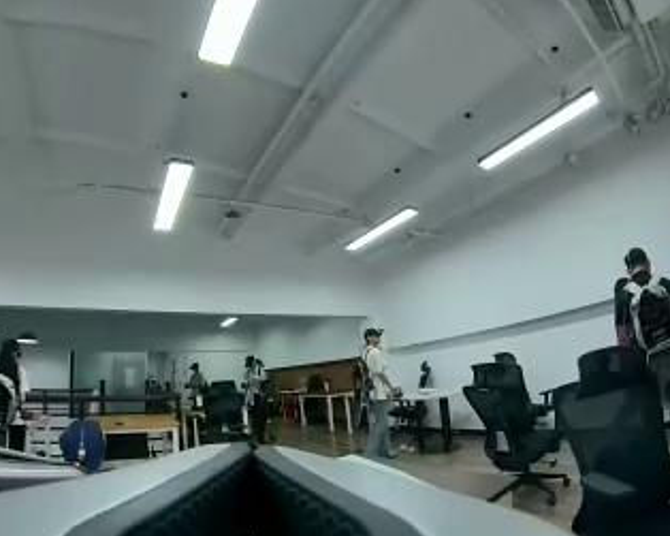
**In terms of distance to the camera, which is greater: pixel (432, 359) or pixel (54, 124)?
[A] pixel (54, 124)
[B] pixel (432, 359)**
B

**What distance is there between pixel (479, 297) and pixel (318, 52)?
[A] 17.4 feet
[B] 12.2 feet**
B

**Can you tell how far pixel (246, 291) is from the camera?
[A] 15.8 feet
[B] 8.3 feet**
A

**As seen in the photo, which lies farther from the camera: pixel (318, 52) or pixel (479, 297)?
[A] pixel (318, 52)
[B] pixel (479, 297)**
B

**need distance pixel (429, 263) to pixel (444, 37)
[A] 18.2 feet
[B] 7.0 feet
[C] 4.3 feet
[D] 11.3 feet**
D

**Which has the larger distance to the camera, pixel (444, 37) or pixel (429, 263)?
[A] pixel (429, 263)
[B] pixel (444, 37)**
A

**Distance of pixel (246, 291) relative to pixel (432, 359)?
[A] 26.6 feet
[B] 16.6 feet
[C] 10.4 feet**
C

